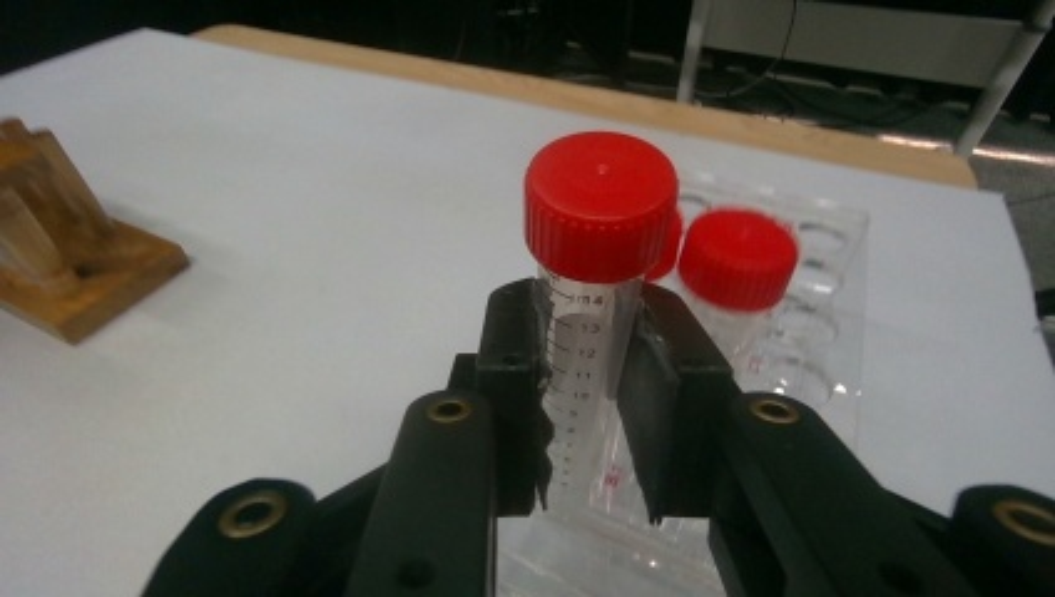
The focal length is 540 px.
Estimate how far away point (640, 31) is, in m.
2.033
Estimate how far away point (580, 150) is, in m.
0.063
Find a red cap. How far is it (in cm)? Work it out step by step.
Pixel: (603, 180)
Edges: (526, 207), (675, 207)
Span in the image = 675 − 526 = 149 px
Real span ≈ 1.6 cm
Distance = focal length × real span ÷ span in the image = 540 × 1.6 ÷ 149 = 5.8 cm
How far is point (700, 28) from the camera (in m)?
1.522
